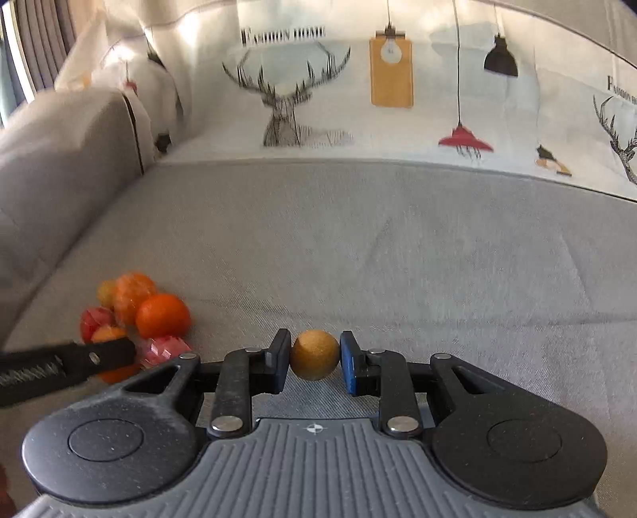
<question>Is the surface at (x=352, y=358) nearer the camera than the surface at (x=566, y=262), or is it the reverse? Answer in a sentence.</question>
<answer>I'd say the surface at (x=352, y=358).</answer>
<question>quick q: the surface at (x=487, y=265) under 400 mm from the cam? (Y/N)</question>
<answer>Y.</answer>
<question>how far away is the surface at (x=395, y=339) from the camera in this shot
(Unit: mm) Tell me briefly.</question>
<answer>Maybe 183 mm.</answer>
<question>Estimate depth: the surface at (x=522, y=77). (Unit: mm) Answer in a sentence.</question>
<answer>That's 293 mm.</answer>
<question>How far is the surface at (x=91, y=128) from where the picture was taken? (Unit: mm) Tell me briefly.</question>
<answer>Estimated at 231 mm.</answer>
<question>Say the depth of the surface at (x=322, y=49). (Unit: mm) Answer in a sentence.</question>
<answer>The camera is 345 mm from the surface at (x=322, y=49).</answer>
